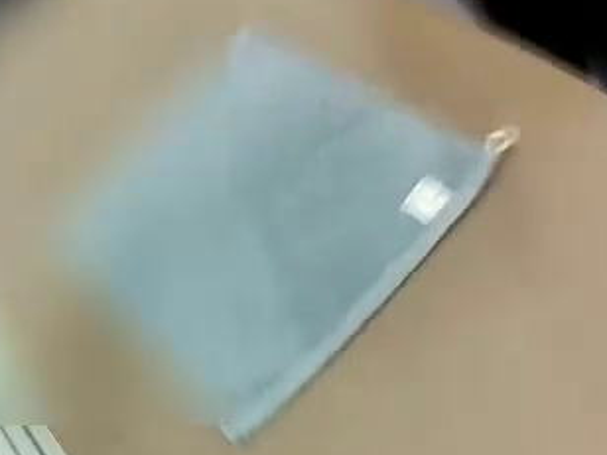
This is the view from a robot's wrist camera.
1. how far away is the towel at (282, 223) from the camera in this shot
67.2 cm
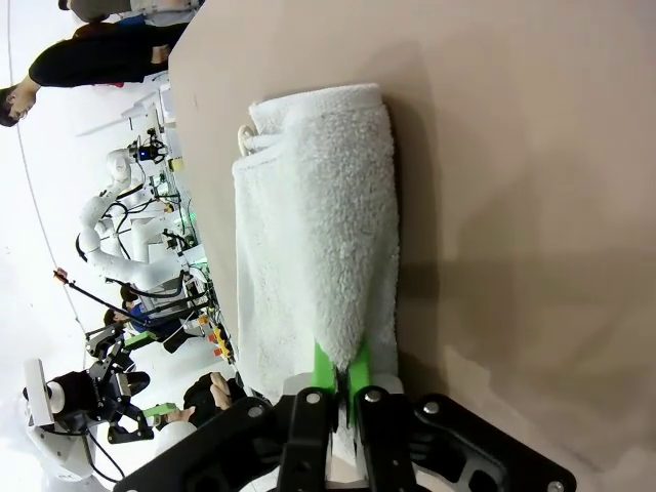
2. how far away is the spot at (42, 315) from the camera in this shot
401.4 cm
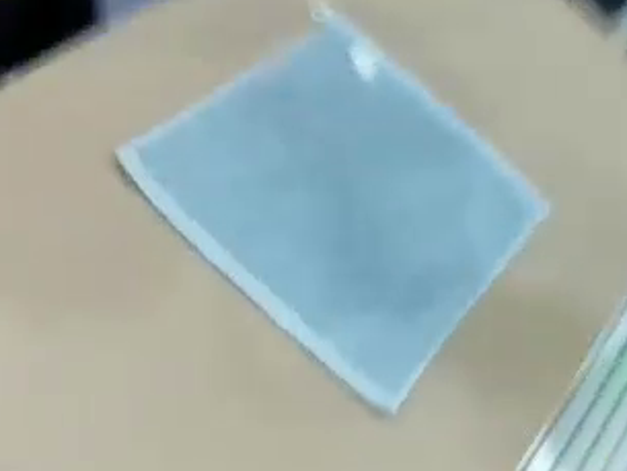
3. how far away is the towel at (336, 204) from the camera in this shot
71.5 cm
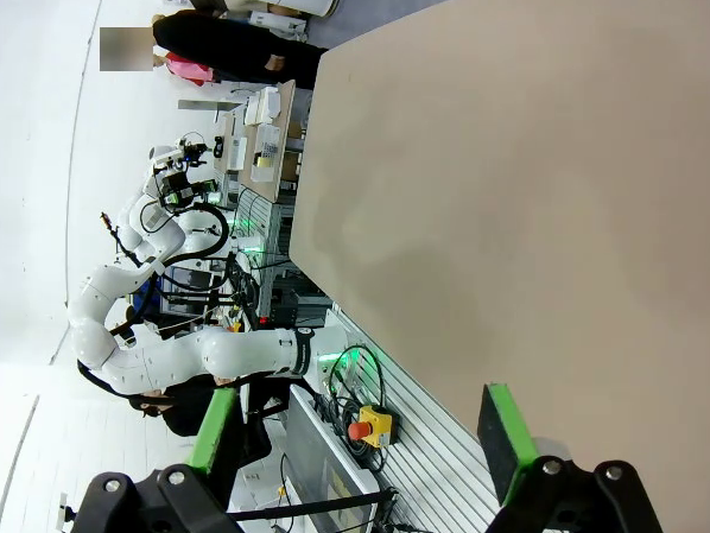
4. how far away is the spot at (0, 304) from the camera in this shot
421.4 cm
